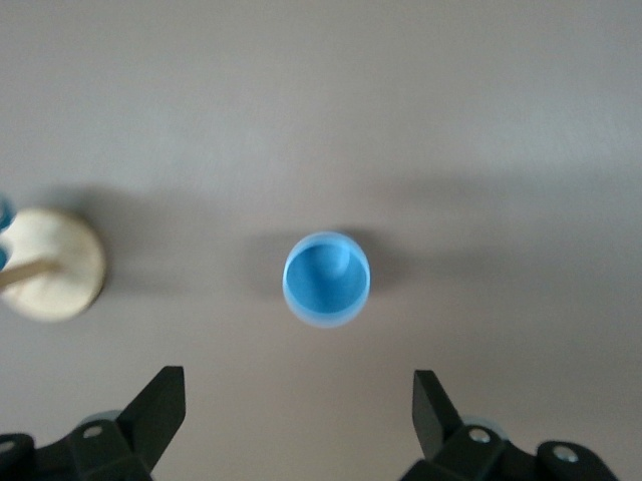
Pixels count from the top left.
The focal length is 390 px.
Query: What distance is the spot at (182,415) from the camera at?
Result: Around 15.1 cm.
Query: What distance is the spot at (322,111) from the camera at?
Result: Around 41.8 cm.
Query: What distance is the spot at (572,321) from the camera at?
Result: Around 45.2 cm.
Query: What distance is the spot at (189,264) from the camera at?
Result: Around 45.3 cm.
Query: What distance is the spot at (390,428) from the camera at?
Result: Around 48.4 cm.
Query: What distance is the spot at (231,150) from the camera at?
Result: Around 42.8 cm.
